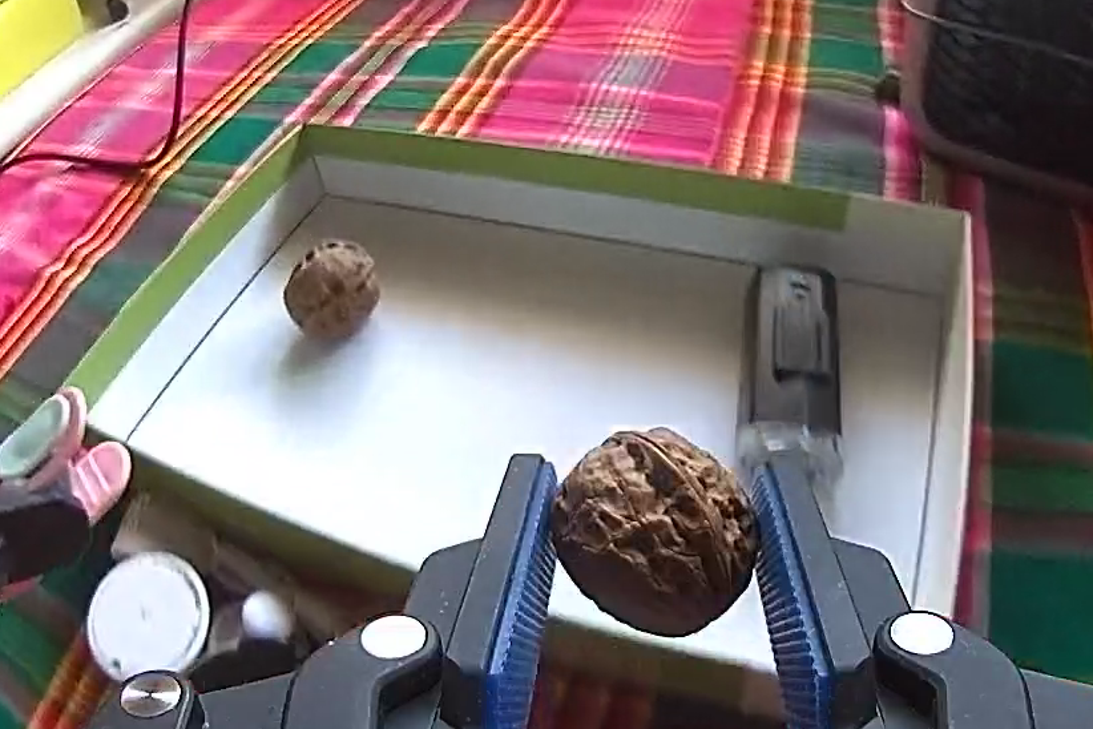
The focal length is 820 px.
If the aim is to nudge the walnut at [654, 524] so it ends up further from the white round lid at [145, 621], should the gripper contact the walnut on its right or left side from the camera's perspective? Left
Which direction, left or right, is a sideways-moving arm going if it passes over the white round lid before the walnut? Right
